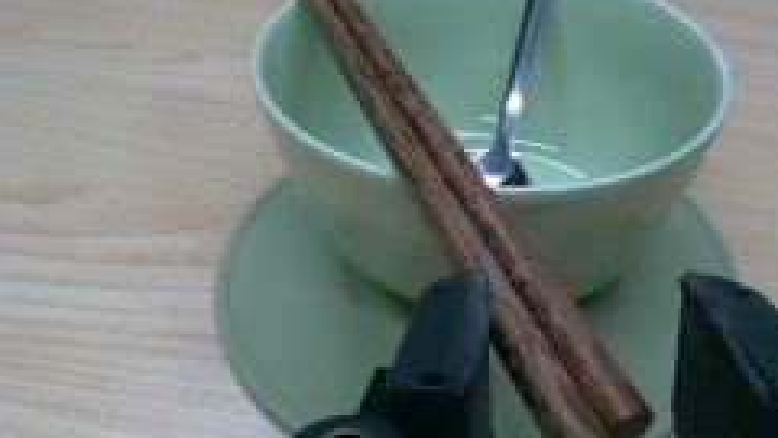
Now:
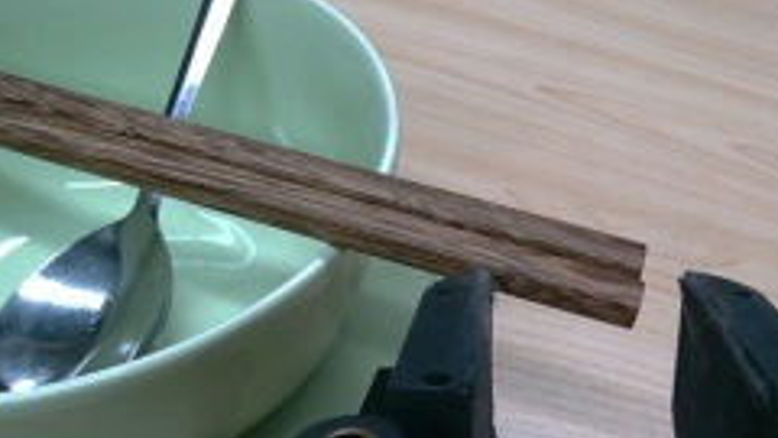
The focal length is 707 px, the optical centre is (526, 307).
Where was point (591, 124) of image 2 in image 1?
[751, 92]
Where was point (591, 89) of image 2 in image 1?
[741, 67]
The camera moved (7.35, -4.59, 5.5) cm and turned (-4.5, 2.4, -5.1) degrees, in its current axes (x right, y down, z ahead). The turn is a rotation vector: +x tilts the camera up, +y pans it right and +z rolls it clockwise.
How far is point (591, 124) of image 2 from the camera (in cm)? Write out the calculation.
Same point in image 1: (751, 92)
Lens distortion: small
Without the rotation = (751, 92) rotated by (4.5, -2.4, 5.1) degrees = (745, 53)
Parallax in x = 745 - 591 = 154 px
Pixels from centre = 745 - 526 = 219 px
Depth = (focal length * move right - pixels from centre * move ahead) / parallax = (707 * 7.35 - 219 * 5.5) / 154 = (5196.45 - 1204.5) / 154 = 3991.95 / 154 = 25.9 cm
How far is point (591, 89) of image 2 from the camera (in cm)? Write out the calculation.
Same point in image 1: (741, 67)
Lens distortion: small
Without the rotation = (741, 67) rotated by (4.5, -2.4, 5.1) degrees = (738, 26)
Parallax in x = 738 - 591 = 147 px
Pixels from centre = 738 - 526 = 212 px
Depth = (focal length * move right - pixels from centre * move ahead) / parallax = (707 * 7.35 - 212 * 5.5) / 147 = (5196.45 - 1166) / 147 = 4030.45 / 147 = 27.4 cm
